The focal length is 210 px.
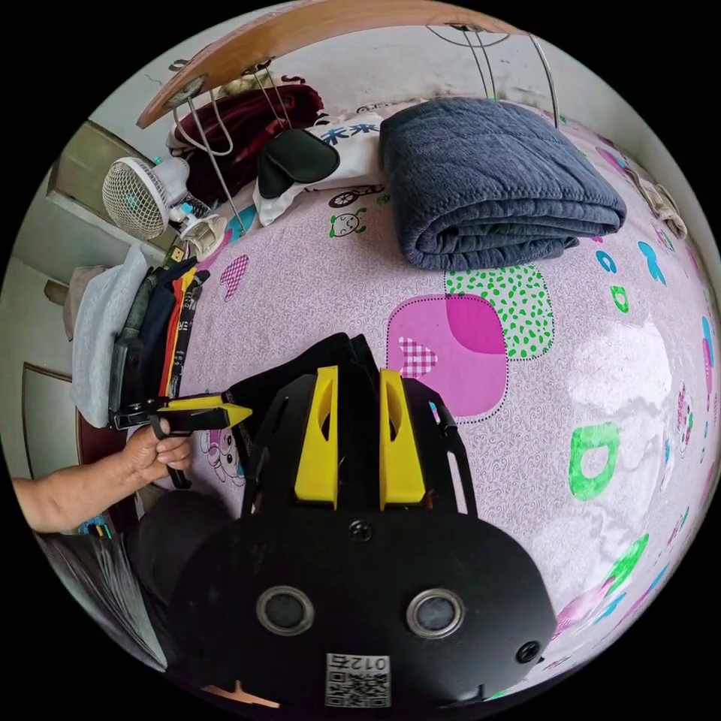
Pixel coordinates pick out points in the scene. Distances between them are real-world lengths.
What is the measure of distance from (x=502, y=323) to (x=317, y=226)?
45.1 centimetres

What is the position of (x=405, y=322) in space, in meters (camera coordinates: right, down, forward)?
(0.066, -0.073, 0.319)

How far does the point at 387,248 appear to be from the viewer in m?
0.361

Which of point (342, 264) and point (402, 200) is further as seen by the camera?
point (342, 264)

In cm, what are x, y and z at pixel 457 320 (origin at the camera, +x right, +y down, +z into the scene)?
(14.4, -7.5, 29.7)

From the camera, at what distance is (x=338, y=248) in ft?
1.296

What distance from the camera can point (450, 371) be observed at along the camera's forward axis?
0.286 meters

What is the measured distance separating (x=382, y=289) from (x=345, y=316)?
0.256 feet

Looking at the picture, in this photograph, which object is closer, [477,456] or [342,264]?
[477,456]

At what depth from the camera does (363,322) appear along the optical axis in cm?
33.9

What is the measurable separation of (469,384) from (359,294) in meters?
0.231

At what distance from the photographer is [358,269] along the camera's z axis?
36.7 centimetres

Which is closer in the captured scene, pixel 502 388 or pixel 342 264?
pixel 502 388

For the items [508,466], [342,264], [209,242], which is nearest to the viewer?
[508,466]

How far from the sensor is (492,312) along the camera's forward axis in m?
0.284

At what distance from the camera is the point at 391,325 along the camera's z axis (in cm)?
32.4

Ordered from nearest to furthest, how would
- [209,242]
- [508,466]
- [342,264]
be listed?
[508,466] → [342,264] → [209,242]

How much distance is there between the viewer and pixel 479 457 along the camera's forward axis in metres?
0.249

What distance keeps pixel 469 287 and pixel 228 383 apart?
1.617 ft

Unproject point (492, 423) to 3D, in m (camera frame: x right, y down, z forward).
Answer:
(0.179, 0.075, 0.255)

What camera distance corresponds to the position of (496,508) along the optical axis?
0.224 m

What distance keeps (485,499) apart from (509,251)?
383 millimetres

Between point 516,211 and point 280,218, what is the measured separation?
587mm
